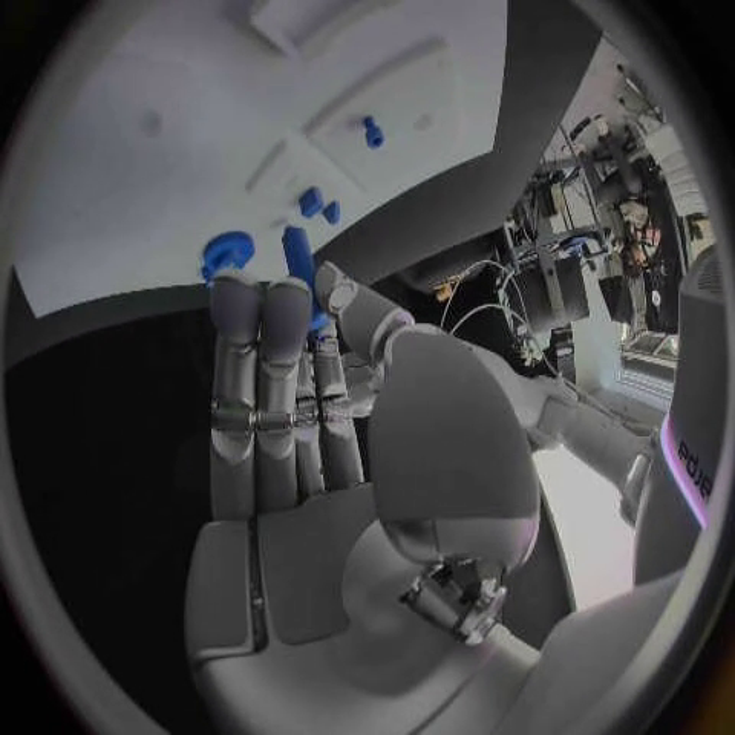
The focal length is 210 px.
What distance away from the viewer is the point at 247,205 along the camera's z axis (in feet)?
0.506

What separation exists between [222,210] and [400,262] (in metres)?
0.516

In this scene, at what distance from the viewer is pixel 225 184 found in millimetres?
120

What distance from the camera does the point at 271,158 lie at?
0.393 ft

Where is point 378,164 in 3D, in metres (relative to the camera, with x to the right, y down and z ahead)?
(0.018, -0.163, 0.169)

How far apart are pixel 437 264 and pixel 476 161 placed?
3.890 feet

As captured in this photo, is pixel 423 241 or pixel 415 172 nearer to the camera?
pixel 415 172

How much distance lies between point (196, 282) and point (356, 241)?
0.870 ft

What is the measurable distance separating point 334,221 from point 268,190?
0.259ft

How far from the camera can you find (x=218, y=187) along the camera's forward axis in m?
0.118

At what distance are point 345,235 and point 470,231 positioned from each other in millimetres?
377

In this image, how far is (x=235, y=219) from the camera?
6.39 inches

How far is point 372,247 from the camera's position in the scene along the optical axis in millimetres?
401

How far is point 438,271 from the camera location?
1289 mm

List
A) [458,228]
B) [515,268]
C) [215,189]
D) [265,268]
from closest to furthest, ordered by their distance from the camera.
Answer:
[215,189], [265,268], [458,228], [515,268]

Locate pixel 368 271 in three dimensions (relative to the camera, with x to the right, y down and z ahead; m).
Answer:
(0.020, -0.212, 0.552)

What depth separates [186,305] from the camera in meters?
0.268

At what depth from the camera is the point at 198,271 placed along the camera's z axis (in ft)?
0.660

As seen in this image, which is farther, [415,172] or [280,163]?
[415,172]

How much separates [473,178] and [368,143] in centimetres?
22.4

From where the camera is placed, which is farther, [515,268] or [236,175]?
[515,268]

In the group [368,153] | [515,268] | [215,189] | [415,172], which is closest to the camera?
[215,189]

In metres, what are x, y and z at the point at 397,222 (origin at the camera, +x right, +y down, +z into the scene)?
(0.064, -0.202, 0.325)
